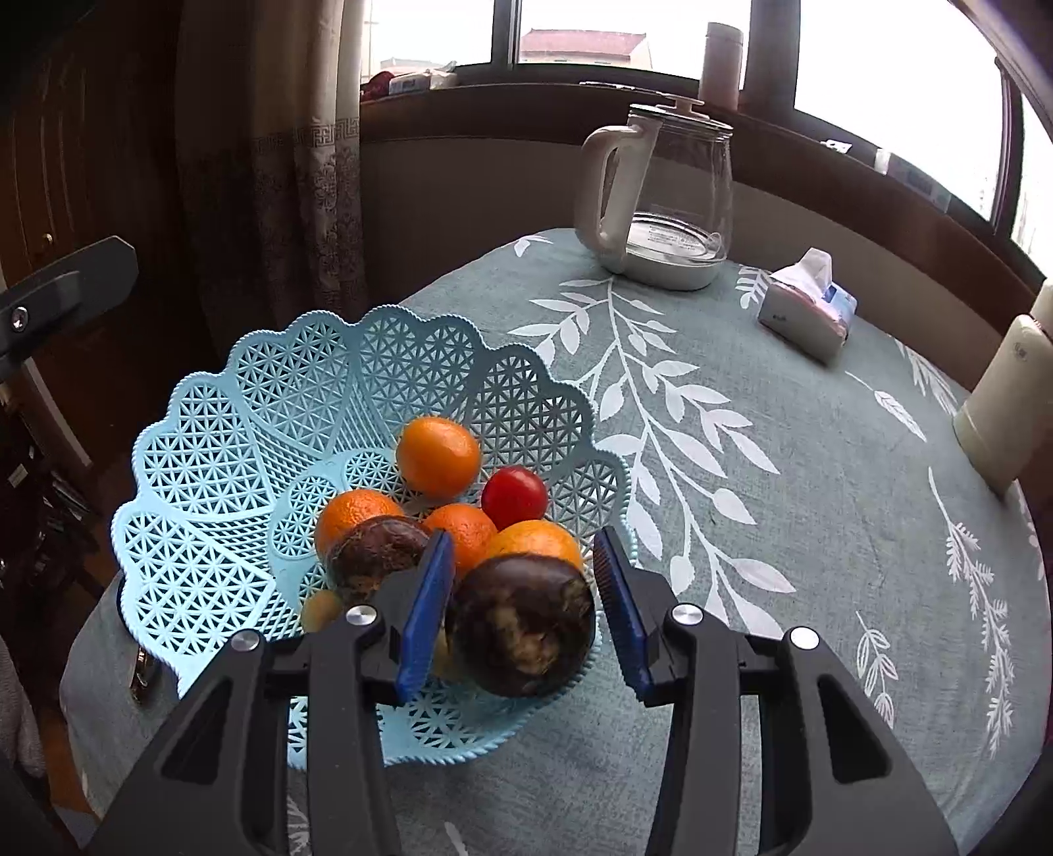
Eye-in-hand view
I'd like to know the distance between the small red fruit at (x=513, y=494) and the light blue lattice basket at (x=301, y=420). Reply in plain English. Straight-line distance, the small red fruit at (x=513, y=494) to the light blue lattice basket at (x=301, y=420): 12.8 cm.
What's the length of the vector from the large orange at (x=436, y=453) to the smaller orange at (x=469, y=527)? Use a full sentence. The distance separating the large orange at (x=436, y=453) and the smaller orange at (x=469, y=527) is roughly 4.6 cm.
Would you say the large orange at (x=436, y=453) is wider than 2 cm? yes
